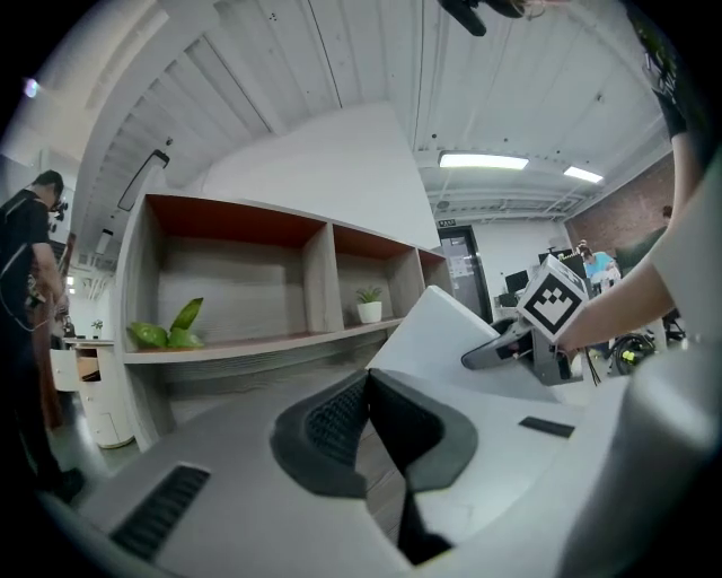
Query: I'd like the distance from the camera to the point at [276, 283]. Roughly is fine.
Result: The point at [276, 283] sits about 14 in away.
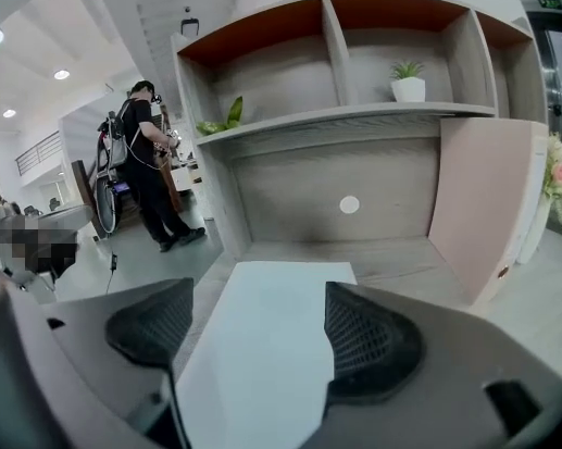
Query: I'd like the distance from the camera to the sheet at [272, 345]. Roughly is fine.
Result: The sheet at [272, 345] sits about 8 in away.
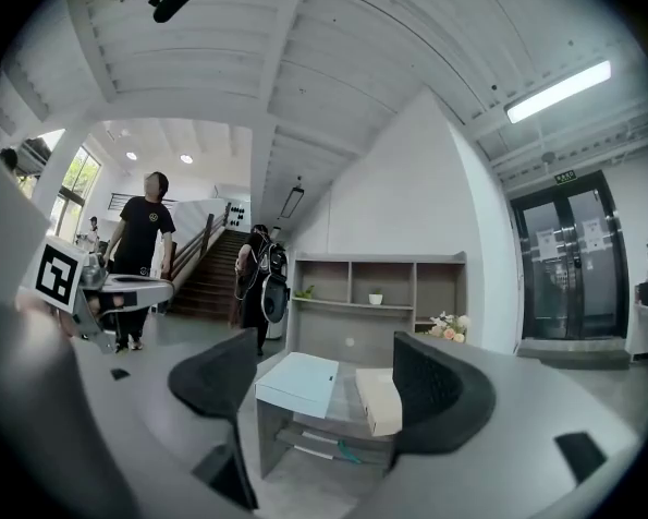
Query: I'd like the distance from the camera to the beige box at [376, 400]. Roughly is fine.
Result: The beige box at [376, 400] sits about 16 in away.
